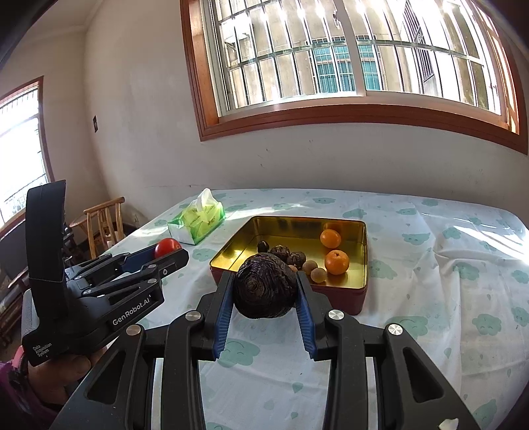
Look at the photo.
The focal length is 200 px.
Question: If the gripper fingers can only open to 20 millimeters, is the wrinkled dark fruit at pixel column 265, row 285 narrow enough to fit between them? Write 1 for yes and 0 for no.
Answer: 0

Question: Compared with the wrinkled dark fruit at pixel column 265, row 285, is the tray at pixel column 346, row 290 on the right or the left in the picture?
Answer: right

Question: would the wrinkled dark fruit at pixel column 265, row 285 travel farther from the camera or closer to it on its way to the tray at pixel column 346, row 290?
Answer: farther

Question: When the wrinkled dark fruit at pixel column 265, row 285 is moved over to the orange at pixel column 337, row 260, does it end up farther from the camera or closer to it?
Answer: farther

